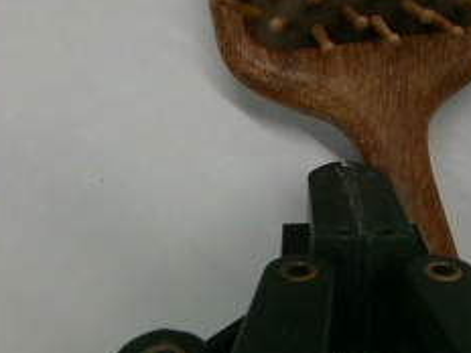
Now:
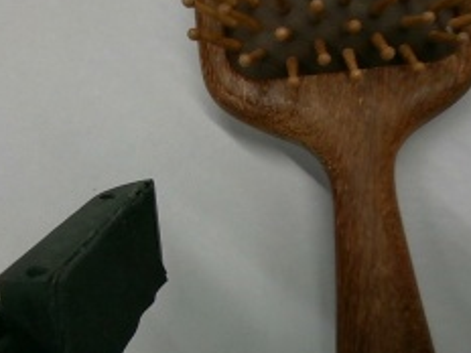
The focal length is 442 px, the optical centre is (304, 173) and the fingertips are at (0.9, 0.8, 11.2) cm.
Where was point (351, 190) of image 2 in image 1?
[387, 164]
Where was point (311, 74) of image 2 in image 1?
[338, 43]
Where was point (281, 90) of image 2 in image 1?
[306, 61]
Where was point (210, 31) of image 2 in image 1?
out of view
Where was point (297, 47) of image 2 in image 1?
[321, 15]
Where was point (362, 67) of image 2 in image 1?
[396, 33]
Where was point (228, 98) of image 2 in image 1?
[249, 70]
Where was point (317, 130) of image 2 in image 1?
[347, 103]
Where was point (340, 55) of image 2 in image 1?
[370, 22]
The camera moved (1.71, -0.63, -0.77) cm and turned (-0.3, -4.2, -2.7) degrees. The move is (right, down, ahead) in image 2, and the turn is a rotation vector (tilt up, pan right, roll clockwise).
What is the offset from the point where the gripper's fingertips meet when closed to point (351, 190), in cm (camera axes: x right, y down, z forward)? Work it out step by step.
Match in image 1: (387, 164)
Lens distortion: small
With the camera's turn undone = (387, 164) rotated by (0.3, 4.2, 2.7) degrees = (421, 166)
Disparity in x = 421 − 351 = 70 px
Pixels from centre = 421 − 304 = 117 px
Depth = (focal length × move right − pixels from centre × move ahead) ÷ disparity = (442 × 1.71 − 117 × (-0.77)) ÷ 70 = (755.82 − (-90.09)) ÷ 70 = 845.91 ÷ 70 = 12.1 cm
Right of the camera = (x − centre x) × depth ÷ focal length = (351 − 304) × 12.1 ÷ 442 = 1.3 cm
Down from the camera = (y − centre y) × depth ÷ focal length = (190 − 173) × 12.1 ÷ 442 = 0.5 cm
From the fingertips = (right, down, depth) − fingertips = (1.3, 0.5, 12.1) − (0.9, 0.8, 11.2) = (0.4, -0.3, 0.9) cm
Is that point where the fingertips would close? maybe
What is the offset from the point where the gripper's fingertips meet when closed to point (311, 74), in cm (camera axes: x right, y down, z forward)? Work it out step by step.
Match in image 1: (338, 43)
Lens distortion: small
With the camera's turn undone = (338, 43) rotated by (0.3, 4.2, 2.7) degrees = (377, 42)
Disparity in x = 377 − 311 = 66 px
Pixels from centre = 377 − 304 = 73 px
Depth = (focal length × move right − pixels from centre × move ahead) ÷ disparity = (442 × 1.71 − 73 × (-0.77)) ÷ 66 = (755.82 − (-56.21)) ÷ 66 = 812.03 ÷ 66 = 12.3 cm
Right of the camera = (x − centre x) × depth ÷ focal length = (311 − 304) × 12.3 ÷ 442 = 0.2 cm
Down from the camera = (y − centre y) × depth ÷ focal length = (74 − 173) × 12.3 ÷ 442 = -2.8 cm
From the fingertips = (right, down, depth) − fingertips = (0.2, -2.8, 12.3) − (0.9, 0.8, 11.2) = (-0.7, -3.6, 1.1) cm
Is that point where the fingertips would close? no
